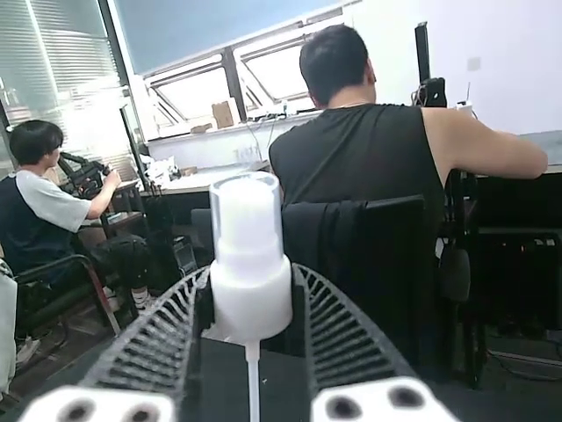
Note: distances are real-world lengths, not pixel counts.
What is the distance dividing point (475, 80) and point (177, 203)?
175.5 cm

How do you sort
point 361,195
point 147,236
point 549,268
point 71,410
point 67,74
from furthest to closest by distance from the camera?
point 67,74 → point 147,236 → point 549,268 → point 361,195 → point 71,410

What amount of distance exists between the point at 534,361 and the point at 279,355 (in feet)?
3.94

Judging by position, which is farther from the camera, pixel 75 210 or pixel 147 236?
pixel 147 236

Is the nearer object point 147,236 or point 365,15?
point 365,15

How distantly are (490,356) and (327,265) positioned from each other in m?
1.02

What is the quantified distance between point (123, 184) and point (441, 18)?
187.5 centimetres

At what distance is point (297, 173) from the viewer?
33.29 inches

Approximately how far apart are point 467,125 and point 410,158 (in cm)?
13.7

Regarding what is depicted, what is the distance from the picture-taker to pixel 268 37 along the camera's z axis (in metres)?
2.44

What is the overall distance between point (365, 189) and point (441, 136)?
0.586 feet

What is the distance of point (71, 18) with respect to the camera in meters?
2.86

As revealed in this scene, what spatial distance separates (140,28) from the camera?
2.86 meters

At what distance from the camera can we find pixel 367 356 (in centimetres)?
8.9

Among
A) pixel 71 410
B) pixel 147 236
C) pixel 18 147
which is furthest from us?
pixel 147 236

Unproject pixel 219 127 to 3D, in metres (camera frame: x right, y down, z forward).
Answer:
(-0.388, -0.551, 2.752)

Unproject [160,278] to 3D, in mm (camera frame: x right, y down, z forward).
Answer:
(-663, 414, 2297)

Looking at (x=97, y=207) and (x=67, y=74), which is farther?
(x=67, y=74)

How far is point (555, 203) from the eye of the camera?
1.30 m

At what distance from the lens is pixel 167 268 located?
2.33 metres

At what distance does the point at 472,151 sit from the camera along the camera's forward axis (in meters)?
0.79

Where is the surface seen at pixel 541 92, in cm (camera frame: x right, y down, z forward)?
(114.9, -49.1, 171.6)

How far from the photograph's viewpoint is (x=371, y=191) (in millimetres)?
774
